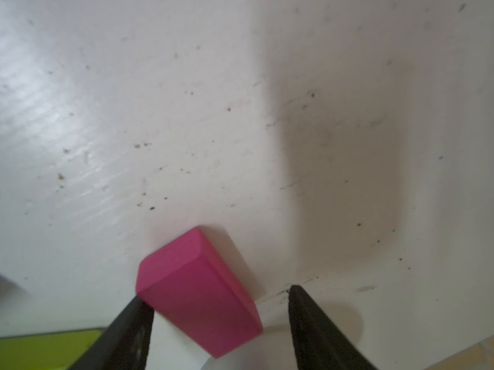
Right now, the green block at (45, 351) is 7.7 cm from the gripper tips.
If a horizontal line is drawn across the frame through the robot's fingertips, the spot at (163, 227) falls above it.
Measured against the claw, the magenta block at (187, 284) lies left.
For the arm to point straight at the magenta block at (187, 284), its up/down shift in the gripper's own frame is 2.0 cm up.
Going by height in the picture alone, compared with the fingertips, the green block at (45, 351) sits lower.
